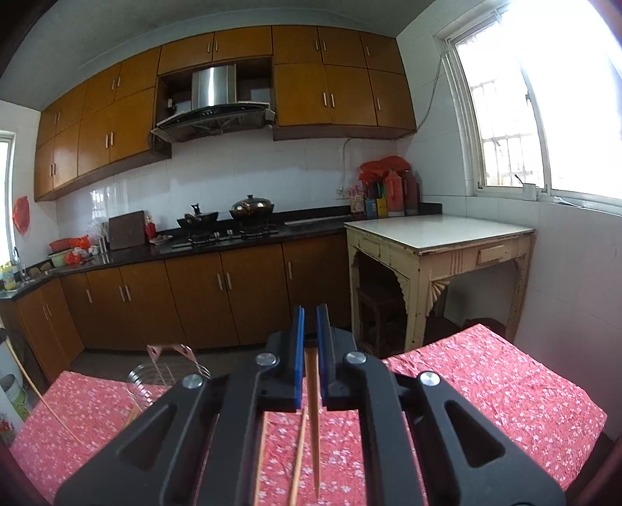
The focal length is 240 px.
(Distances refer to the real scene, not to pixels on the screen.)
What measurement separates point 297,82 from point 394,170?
966 millimetres

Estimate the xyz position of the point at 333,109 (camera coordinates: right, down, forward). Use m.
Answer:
(0.165, -1.008, 1.450)

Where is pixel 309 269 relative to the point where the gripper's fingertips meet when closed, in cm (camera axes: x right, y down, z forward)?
(-0.7, 5.5, 132.7)

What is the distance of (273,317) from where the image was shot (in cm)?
148.1

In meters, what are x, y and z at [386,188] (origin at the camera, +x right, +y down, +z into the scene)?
(0.576, -0.492, 1.704)

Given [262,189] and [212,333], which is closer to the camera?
[212,333]

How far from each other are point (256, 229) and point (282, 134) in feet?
2.414

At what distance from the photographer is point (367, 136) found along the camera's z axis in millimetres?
1832

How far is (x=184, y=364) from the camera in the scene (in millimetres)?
1283

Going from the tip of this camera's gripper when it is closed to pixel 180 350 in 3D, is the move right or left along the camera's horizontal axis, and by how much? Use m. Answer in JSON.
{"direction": "left", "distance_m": 0.193}

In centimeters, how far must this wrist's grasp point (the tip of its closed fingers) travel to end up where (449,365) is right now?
45.3

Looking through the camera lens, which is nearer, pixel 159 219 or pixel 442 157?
pixel 442 157

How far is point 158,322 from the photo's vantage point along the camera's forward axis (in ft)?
4.356

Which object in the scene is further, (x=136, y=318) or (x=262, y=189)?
(x=262, y=189)

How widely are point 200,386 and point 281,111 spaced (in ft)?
5.447

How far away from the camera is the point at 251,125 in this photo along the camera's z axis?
1.623m

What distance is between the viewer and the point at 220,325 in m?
1.423

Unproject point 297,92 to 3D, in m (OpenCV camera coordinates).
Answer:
(-0.084, -1.106, 1.374)

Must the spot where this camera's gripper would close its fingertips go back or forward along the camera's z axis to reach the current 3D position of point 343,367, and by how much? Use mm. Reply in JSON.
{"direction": "back", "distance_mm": 52}

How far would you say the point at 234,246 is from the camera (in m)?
1.340

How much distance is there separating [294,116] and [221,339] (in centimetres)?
156.8

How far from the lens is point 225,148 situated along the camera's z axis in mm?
1701

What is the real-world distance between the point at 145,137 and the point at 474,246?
1.978m

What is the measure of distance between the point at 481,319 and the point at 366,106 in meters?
1.647

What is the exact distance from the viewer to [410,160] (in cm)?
180.7
